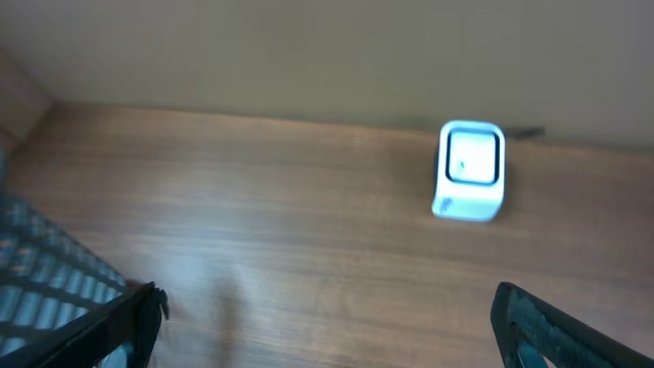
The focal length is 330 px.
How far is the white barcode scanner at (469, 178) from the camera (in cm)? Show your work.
Physical size ≈ 14.4 cm
Opposite edges: (467, 219), (472, 120)
Size in pixels = √((472 - 467)² + (219 - 120)²) = 99 px
Distance = focal length · physical size / size in pixels = 330 · 14.4 / 99 = 48.0 cm
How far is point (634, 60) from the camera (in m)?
0.44
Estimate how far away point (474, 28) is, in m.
0.44
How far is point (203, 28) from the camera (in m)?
0.50
